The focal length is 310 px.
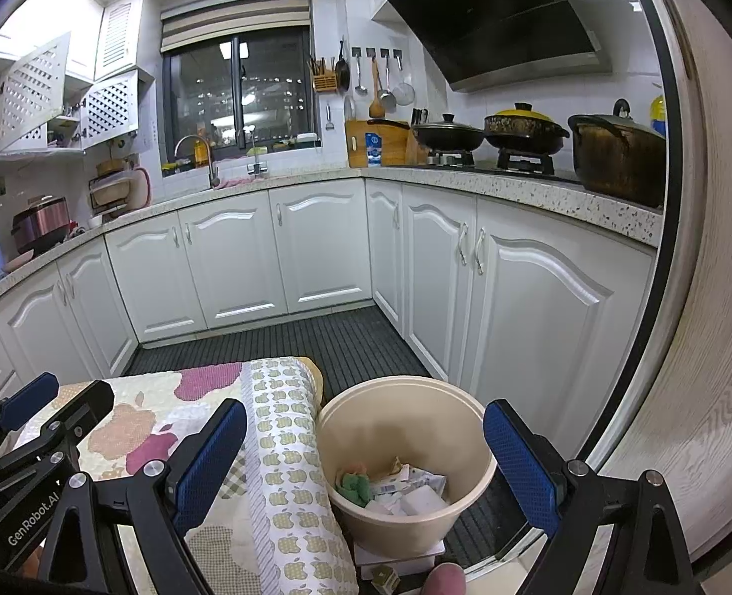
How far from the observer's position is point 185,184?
1.632 metres

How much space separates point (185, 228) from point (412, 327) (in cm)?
113.9

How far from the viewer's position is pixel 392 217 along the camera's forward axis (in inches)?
46.95

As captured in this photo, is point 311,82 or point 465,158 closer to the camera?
point 465,158

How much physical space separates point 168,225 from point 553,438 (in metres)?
1.651

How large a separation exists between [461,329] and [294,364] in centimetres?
52.5

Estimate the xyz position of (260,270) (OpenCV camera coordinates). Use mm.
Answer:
(-522, -137, 1477)

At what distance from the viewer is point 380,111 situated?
1.551m

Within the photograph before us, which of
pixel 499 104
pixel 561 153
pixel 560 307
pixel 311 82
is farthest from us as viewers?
pixel 311 82

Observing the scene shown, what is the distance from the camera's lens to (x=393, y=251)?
125.9 cm

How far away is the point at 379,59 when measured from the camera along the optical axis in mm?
1436

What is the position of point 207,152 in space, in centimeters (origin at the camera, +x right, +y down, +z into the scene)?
(-95.5, -90.7, 156.3)

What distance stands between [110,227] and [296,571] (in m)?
1.648

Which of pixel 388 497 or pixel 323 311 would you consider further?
pixel 323 311

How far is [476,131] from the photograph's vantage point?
104.9cm

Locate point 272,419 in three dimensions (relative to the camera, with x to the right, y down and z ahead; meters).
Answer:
(-0.113, 0.146, 0.341)

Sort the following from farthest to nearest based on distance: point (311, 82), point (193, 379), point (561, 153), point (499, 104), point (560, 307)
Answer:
point (311, 82)
point (499, 104)
point (561, 153)
point (560, 307)
point (193, 379)

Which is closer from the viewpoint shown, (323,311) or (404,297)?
(404,297)

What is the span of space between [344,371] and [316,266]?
58.4 centimetres

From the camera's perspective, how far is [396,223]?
116.1cm

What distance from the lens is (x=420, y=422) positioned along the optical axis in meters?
0.512

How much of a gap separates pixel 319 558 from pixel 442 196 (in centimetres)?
82.1

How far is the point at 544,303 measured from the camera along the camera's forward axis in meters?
0.503
